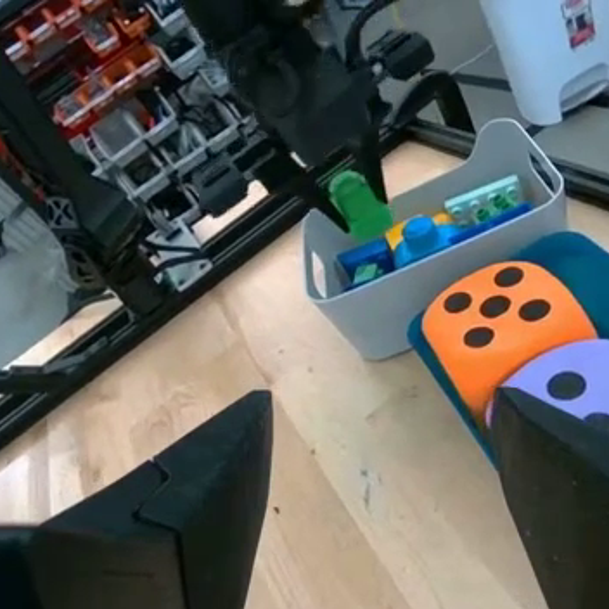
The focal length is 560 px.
In the left-right direction, the orange die at pixel (506, 314) is displaced from the claw by 89 mm right.
The distance from the fingertips to the purple die at pixel (594, 378) is 188 mm.
The forward distance from the fingertips along the gripper's axis to the orange die at pixel (506, 314) is 193 mm.
